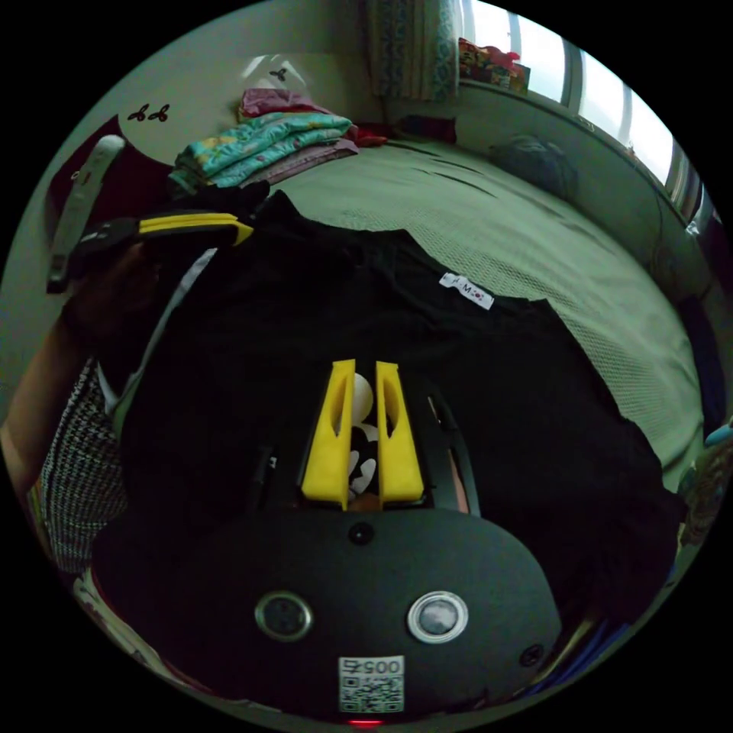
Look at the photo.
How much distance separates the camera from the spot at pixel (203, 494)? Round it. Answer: 14 cm.
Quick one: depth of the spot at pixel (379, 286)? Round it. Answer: 21 cm.
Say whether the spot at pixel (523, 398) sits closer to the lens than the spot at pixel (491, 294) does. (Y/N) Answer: Y.
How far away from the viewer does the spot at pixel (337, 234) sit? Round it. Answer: 24 cm.
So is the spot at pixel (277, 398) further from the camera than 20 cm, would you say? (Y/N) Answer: N.
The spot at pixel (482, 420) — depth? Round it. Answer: 16 cm.
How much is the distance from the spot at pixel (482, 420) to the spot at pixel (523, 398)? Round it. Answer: 5 cm.
